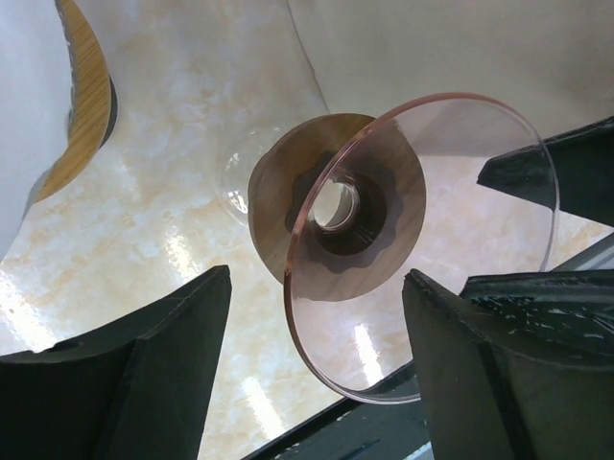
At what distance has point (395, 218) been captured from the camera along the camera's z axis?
0.20 meters

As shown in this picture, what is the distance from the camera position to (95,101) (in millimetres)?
143

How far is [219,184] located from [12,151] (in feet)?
0.77

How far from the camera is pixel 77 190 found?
10.72 inches

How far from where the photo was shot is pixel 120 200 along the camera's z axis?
285mm

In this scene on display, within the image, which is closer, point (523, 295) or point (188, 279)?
point (523, 295)

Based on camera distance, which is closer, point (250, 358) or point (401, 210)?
point (401, 210)

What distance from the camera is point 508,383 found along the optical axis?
0.217ft

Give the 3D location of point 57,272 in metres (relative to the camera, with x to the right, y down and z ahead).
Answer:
(-0.193, 0.032, 0.281)

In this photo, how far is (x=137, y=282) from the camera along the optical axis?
1.000 feet

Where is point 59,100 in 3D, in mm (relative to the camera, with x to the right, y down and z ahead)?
(-53, -27, 77)

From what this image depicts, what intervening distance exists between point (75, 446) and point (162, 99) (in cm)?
26.5

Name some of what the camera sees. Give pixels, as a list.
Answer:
- clear glass vessel (232, 185)

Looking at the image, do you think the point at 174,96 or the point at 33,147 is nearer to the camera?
the point at 33,147

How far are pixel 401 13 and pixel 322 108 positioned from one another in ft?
0.38

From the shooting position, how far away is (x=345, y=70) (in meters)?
0.28

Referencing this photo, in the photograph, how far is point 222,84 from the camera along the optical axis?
11.43 inches

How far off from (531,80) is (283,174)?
132 mm
